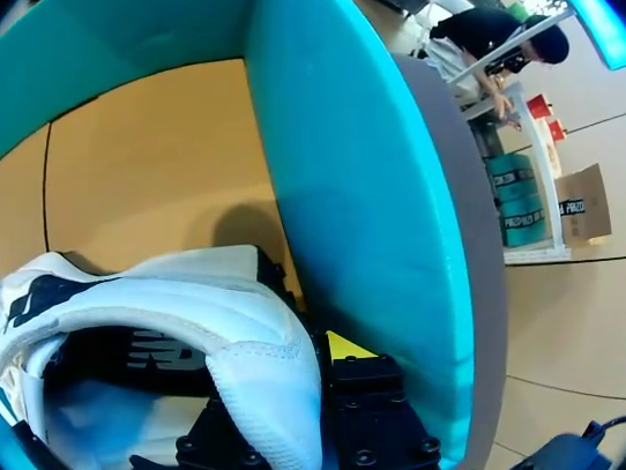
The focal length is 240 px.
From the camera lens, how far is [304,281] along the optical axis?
171mm

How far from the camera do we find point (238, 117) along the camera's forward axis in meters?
0.17

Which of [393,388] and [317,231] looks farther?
[317,231]

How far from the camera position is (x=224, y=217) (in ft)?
0.54

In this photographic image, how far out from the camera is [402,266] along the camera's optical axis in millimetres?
70

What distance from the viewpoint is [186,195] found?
6.19 inches

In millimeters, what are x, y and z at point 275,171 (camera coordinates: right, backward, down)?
(-26, -167, -45)

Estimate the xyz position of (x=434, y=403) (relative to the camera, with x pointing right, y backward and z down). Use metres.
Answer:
(0.045, -0.064, 0.060)

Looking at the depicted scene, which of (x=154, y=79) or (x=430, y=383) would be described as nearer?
(x=430, y=383)

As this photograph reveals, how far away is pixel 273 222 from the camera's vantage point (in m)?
0.18

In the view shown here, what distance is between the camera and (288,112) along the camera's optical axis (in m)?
0.12

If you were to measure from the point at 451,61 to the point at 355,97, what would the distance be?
3.950 ft

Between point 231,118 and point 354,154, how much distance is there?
14.0 cm

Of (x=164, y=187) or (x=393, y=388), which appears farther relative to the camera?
(x=164, y=187)

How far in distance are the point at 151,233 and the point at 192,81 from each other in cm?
13.5

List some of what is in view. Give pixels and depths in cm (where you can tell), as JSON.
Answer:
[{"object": "white shoe", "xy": [237, 330]}, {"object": "box wall", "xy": [363, 166], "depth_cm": 7.6}]

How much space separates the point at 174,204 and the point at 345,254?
0.13m

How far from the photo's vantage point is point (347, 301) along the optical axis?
0.376ft
